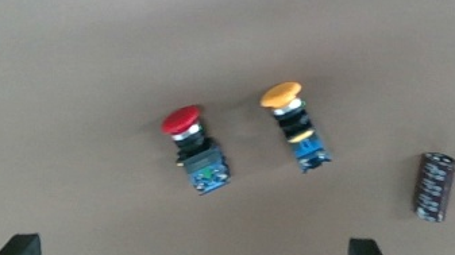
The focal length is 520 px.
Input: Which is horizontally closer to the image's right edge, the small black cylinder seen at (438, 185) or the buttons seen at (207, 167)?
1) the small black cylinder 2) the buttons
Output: 1
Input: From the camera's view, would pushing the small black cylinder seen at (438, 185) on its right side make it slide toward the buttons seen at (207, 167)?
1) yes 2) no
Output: 1
